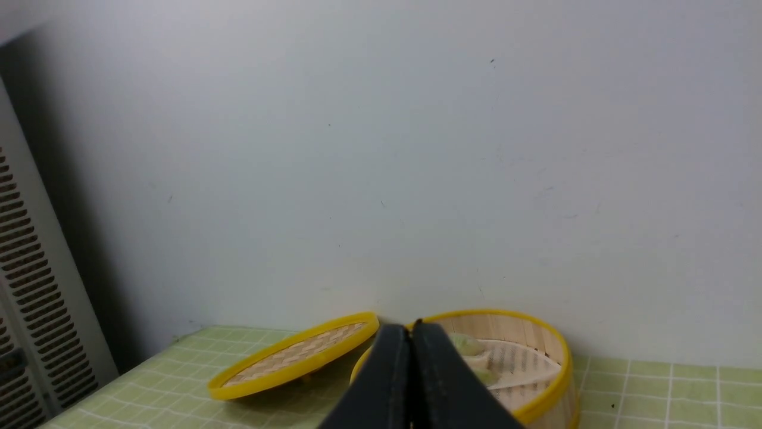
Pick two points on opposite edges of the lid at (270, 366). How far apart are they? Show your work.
Real size ~ 24.8 cm
Endpoints: (209, 392), (378, 322)
Apparent size = sqrt((378 - 209)**2 + (392 - 322)**2) = 183 px
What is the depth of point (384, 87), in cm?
73.8
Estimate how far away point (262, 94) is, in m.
0.850
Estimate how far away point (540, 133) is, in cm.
65.4
